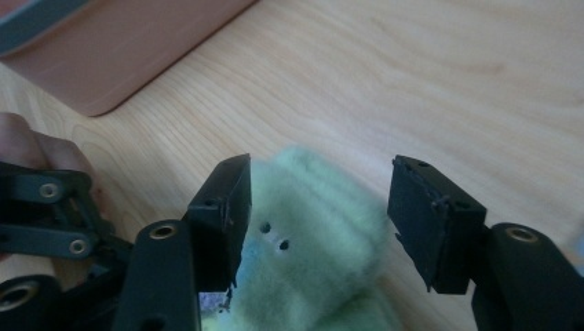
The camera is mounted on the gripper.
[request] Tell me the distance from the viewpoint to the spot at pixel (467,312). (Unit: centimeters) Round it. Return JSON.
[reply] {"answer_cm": 12}
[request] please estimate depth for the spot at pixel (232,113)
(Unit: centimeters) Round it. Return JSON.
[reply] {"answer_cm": 21}
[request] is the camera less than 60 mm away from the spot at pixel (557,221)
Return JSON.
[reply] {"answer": false}
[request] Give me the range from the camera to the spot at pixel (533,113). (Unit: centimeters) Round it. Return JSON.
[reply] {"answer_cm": 16}
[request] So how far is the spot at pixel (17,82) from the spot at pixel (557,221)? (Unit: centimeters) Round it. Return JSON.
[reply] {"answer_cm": 47}
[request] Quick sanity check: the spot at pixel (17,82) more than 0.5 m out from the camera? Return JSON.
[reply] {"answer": false}
